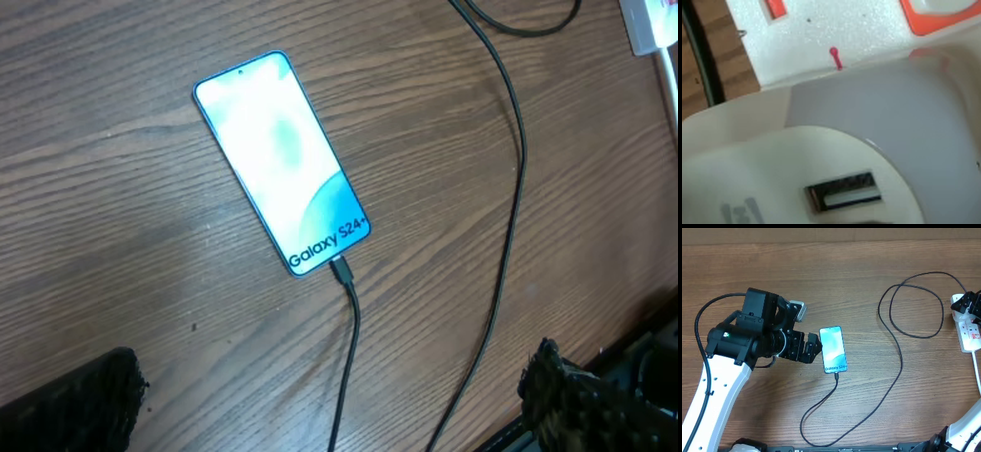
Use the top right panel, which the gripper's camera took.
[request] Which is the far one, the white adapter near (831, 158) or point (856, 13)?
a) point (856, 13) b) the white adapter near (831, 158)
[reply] a)
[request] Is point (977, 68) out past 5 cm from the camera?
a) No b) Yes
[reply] b)
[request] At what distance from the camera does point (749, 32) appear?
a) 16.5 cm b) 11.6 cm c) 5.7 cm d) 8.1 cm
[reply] b)
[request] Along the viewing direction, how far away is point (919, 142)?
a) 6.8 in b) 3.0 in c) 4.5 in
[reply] b)
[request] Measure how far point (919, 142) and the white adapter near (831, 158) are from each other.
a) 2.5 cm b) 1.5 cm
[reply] b)
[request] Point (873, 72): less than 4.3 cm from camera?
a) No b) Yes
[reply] a)
